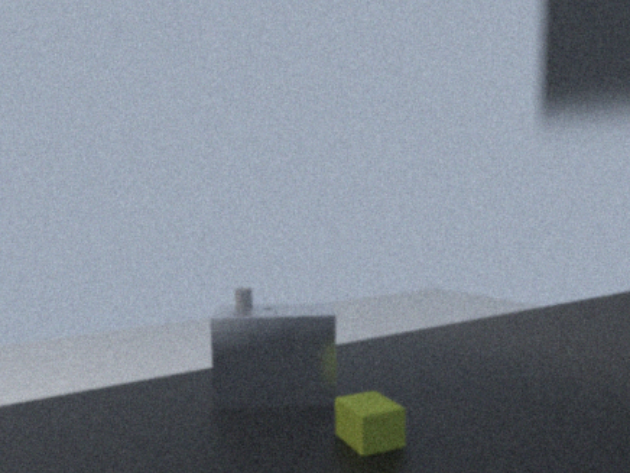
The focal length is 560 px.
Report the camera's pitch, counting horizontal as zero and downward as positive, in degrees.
3
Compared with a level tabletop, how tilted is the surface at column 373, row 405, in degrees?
1
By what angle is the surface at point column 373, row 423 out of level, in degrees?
89
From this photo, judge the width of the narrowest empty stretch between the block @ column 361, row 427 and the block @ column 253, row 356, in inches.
1.9
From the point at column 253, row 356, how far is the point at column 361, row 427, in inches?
4.3
